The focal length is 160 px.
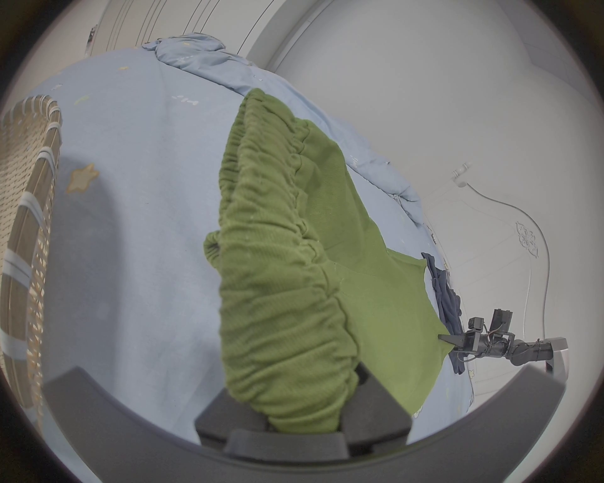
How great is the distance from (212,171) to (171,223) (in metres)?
0.080

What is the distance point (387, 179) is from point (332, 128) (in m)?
0.308

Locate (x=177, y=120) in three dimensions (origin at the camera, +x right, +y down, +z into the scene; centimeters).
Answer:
(-17.3, -16.9, 15.7)

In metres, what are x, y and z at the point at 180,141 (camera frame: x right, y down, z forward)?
(-0.145, -0.119, 0.146)

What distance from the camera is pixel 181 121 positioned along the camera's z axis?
16.1cm

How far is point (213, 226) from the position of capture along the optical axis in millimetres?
130

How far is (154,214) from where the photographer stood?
101mm

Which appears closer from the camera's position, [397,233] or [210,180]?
[210,180]

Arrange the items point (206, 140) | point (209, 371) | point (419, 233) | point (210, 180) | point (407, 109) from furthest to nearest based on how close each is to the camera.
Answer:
point (407, 109) → point (419, 233) → point (206, 140) → point (210, 180) → point (209, 371)

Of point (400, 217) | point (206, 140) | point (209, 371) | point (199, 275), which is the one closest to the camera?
point (209, 371)

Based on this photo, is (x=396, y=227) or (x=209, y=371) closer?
(x=209, y=371)

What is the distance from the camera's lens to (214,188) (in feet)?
0.488

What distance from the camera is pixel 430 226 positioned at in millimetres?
1003

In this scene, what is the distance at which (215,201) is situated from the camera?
5.63 inches

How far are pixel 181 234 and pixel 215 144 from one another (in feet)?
0.470

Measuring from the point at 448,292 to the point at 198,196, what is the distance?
759 millimetres

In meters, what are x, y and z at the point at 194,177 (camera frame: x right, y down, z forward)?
(-0.108, -0.064, 0.140)

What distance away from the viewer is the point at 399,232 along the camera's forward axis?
0.464 meters

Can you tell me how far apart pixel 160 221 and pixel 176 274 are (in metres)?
0.047

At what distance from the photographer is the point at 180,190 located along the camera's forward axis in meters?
0.124

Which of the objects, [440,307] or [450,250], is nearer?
[440,307]

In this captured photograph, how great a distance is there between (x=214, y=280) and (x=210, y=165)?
0.425 ft

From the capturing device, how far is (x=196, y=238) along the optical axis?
0.116 metres
